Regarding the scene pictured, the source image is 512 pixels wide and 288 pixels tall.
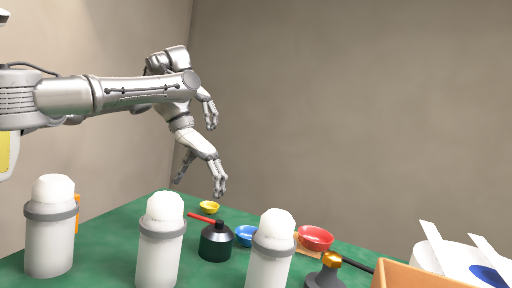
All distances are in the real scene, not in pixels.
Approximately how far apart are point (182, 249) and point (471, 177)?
7.409 ft

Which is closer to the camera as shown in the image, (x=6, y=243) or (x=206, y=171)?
(x=6, y=243)

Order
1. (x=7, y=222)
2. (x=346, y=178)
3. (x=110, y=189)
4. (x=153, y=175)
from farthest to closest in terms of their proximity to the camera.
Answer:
(x=153, y=175) → (x=346, y=178) → (x=110, y=189) → (x=7, y=222)

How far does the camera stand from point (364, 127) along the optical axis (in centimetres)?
249.0

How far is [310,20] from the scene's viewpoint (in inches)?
98.91

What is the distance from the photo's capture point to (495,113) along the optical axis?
2213 millimetres

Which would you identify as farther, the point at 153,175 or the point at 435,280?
the point at 153,175

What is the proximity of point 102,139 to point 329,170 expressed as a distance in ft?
5.588

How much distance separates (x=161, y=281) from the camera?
680 mm

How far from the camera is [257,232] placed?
701 mm

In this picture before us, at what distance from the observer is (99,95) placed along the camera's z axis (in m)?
0.587

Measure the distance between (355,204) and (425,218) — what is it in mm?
511

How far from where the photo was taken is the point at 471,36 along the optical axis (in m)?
2.198

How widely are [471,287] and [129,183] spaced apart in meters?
2.387

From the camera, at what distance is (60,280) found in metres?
0.672

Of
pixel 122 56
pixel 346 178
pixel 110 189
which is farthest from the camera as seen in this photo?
pixel 346 178

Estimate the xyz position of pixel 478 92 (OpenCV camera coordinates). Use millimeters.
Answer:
(1536, -356, 2228)

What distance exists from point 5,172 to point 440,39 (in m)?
2.541

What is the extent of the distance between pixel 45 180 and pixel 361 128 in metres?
2.234

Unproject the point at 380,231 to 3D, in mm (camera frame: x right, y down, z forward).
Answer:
(985, 693, 2554)

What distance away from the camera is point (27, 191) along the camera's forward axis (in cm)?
172.3

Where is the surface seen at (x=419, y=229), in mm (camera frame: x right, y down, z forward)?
(1247, 652, 2462)

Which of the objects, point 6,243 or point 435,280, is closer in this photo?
point 435,280
